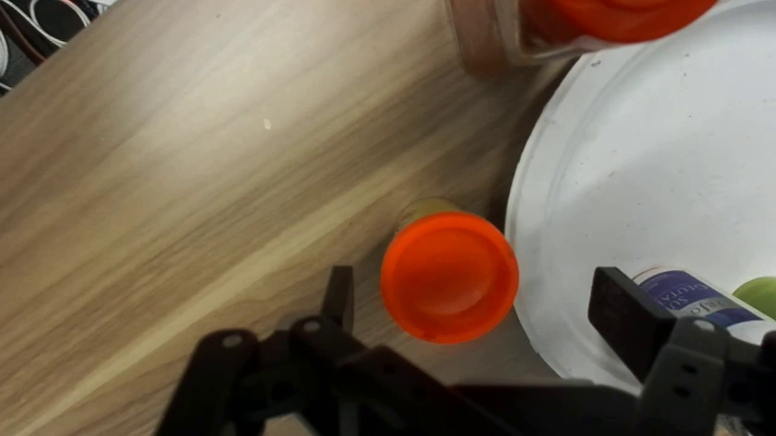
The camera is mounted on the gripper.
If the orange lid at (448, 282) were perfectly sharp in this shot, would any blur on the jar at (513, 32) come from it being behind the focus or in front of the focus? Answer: in front of the focus
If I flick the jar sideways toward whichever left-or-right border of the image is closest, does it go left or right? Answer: right
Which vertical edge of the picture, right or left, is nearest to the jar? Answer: right
